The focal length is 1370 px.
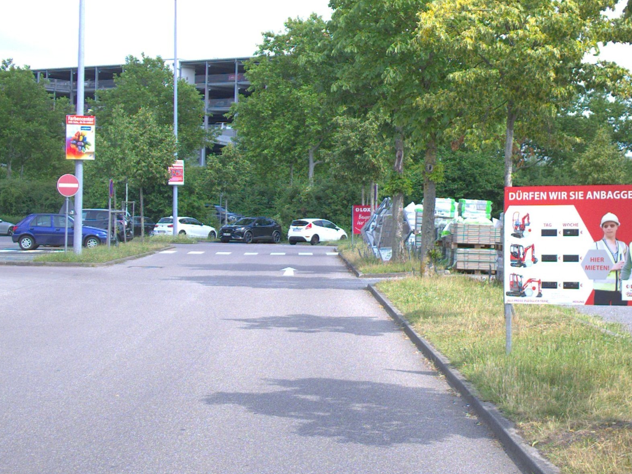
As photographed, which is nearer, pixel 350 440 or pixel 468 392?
pixel 350 440

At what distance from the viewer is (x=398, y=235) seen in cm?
3471

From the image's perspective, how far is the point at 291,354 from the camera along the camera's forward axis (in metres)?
14.8

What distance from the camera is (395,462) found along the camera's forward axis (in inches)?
332

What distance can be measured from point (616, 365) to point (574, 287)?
2.75 feet

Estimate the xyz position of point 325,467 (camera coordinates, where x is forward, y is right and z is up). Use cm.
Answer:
(824, 6, -137)

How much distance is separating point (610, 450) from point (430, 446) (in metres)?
1.48

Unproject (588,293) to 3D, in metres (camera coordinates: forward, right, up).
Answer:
(11.58, 2.30, -0.47)

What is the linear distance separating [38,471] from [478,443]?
2.91m

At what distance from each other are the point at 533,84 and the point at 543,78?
617 millimetres

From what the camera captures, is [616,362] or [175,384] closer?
[616,362]

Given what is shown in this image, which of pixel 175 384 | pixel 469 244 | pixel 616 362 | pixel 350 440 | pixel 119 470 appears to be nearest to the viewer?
pixel 119 470

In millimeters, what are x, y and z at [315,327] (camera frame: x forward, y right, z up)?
(18234, -10, -1194)

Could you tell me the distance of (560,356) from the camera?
11.7m

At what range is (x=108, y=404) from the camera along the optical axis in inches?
424

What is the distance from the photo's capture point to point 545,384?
34.4 feet

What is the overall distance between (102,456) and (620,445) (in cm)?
315

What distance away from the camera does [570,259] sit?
458 inches

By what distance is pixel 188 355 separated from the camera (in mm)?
14536

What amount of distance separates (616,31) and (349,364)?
5091mm

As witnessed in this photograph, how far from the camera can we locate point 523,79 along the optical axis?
15288 millimetres

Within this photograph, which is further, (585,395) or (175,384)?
(175,384)

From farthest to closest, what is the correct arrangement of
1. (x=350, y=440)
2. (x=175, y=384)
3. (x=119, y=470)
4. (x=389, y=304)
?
(x=389, y=304) > (x=175, y=384) > (x=350, y=440) > (x=119, y=470)
